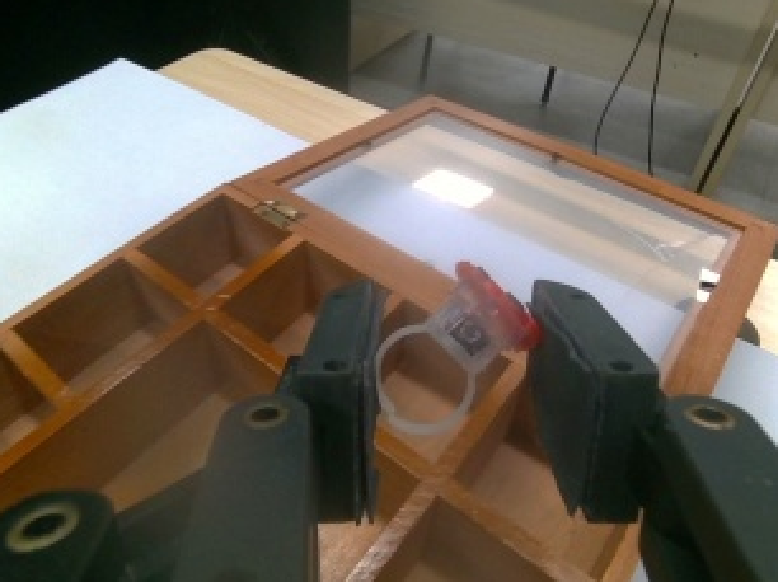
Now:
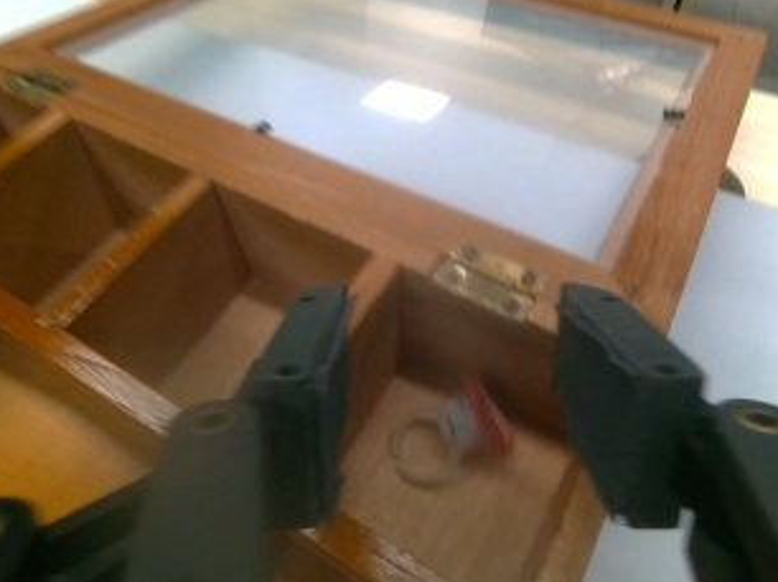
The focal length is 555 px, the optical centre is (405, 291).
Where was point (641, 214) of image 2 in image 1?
[681, 355]
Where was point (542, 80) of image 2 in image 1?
[614, 241]
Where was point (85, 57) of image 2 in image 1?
[298, 189]
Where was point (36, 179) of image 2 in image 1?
[278, 277]
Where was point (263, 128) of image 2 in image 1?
[430, 262]
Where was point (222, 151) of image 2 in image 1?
[407, 277]
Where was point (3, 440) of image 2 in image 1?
hidden
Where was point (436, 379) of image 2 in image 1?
[531, 447]
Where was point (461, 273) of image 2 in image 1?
hidden
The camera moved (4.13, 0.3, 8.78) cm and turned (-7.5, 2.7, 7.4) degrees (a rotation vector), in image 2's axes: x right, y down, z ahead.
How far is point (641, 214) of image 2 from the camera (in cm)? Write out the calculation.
Same point in image 1: (681, 355)
Lens distortion: small
Without the rotation = (681, 355) rotated by (7.5, -2.7, -7.4) degrees = (650, 248)
Parallax in y = 248 - 214 = 34 px
Pixels from centre = 248 - 291 = -43 px
Depth = (focal length * move down - pixels from centre * move ahead) / parallax = (555 * 0.3 - (-43) * 8.78) / 34 = (166.5 - (-377.54)) / 34 = 544.04 / 34 = 16.0 cm
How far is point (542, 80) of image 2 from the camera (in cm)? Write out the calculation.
Same point in image 1: (614, 241)
Lens distortion: small
Without the rotation = (614, 241) rotated by (7.5, -2.7, -7.4) degrees = (576, 143)
Parallax in y = 143 - 80 = 63 px
Pixels from centre = 143 - 291 = -148 px
Depth = (focal length * move down - pixels from centre * move ahead) / parallax = (555 * 0.3 - (-148) * 8.78) / 63 = (166.5 - (-1299.44)) / 63 = 1465.94 / 63 = 23.3 cm
